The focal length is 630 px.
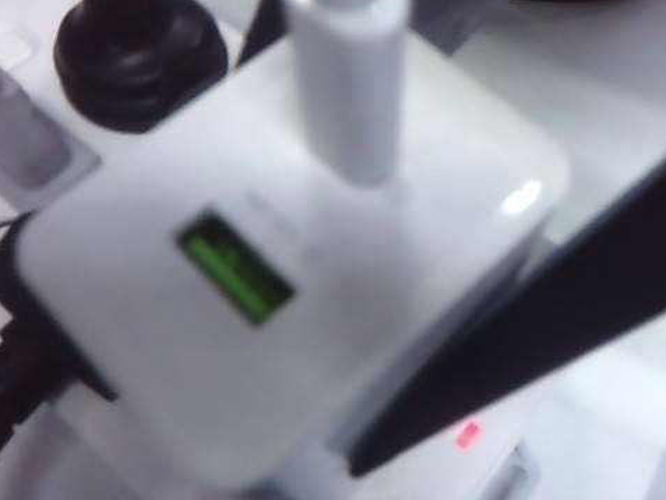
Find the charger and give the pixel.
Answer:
[282,292]

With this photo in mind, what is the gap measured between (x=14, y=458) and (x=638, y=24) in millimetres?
227

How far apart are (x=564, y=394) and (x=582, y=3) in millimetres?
144

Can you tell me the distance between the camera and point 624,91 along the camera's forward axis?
20.2cm

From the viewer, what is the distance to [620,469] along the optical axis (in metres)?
0.141

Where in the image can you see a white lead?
[345,69]

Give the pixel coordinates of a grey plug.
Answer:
(3, 131)

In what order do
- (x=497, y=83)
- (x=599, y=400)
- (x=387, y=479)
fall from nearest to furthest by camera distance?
(x=387, y=479) → (x=599, y=400) → (x=497, y=83)

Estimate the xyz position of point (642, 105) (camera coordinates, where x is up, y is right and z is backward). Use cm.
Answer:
(4.6, 9.8, -19.9)

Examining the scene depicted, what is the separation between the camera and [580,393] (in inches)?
5.89

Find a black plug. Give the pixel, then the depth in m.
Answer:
(136,34), 0.154 m

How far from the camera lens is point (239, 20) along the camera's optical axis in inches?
8.31

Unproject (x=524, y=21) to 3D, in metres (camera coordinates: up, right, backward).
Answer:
(0.077, 0.065, -0.216)

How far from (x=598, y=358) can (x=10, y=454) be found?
13.7 cm

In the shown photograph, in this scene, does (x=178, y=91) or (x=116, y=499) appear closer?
(x=116, y=499)

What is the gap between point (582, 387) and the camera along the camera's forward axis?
0.494 ft

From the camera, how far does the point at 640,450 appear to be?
0.472 ft

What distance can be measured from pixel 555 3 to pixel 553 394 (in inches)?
5.60

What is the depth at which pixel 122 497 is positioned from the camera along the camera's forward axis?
0.136 metres

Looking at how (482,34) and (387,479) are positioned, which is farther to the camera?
(482,34)

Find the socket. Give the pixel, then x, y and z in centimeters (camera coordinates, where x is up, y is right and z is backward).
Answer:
(659,69), at (6.0, 10.8, -20.8)

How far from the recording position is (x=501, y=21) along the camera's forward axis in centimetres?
21.6
